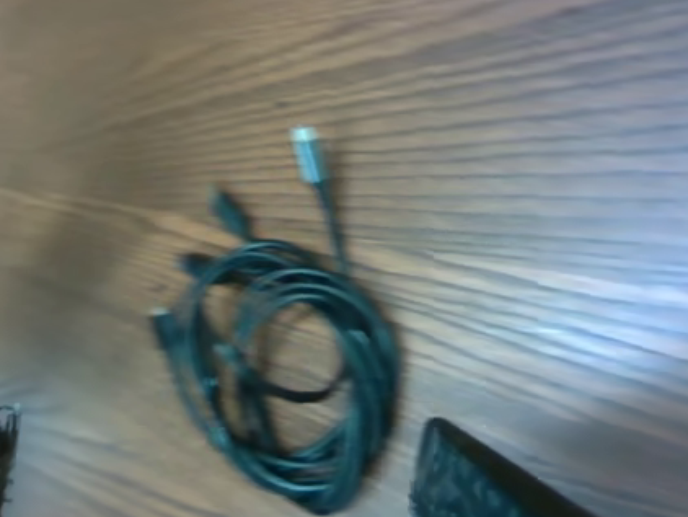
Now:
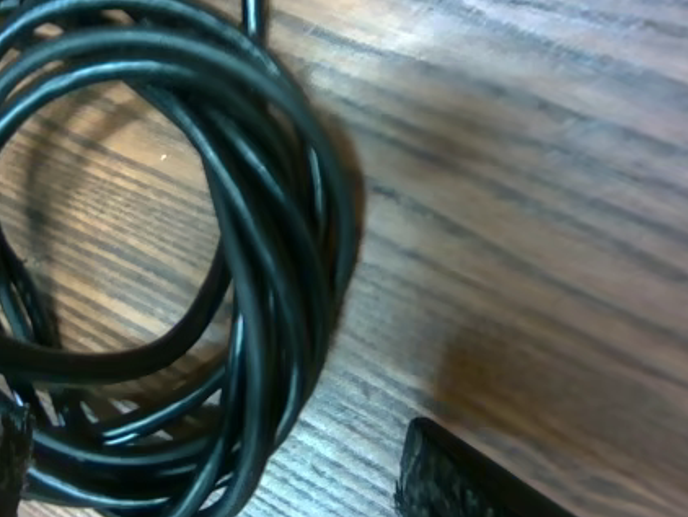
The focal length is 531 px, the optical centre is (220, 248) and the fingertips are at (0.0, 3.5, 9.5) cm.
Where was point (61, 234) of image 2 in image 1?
[274, 368]
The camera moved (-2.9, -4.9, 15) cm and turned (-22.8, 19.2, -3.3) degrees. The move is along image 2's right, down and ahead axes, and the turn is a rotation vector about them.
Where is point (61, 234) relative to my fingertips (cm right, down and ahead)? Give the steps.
In image 1: (274, 368)
Lens distortion: small
Without the rotation = (274, 368) rotated by (22.8, -19.2, 3.3) degrees = (91, 150)
Shift in y = 150 - 234 = -84 px
Pixels from centre = 150 - 248 = -98 px
Depth = (focal length * move down - pixels from centre * move ahead) / shift = (531 * (-4.9) - (-98) * 15) / (-84) = (-2601.9 - (-1470)) / (-84) = -1131.9 / (-84) = 13.5 cm
Right of the camera = (x - centre x) * depth / focal length = (61 - 220) * 13.5 / 531 = -4.0 cm
Down from the camera = (y - centre y) * depth / focal length = (234 - 248) * 13.5 / 531 = -0.4 cm
Offset = (right, down, depth) - fingertips = (-4.0, -0.4, 13.5) - (0.0, 3.5, 9.5) = (-4.0, -3.9, 4.0) cm
Between the fingers? no
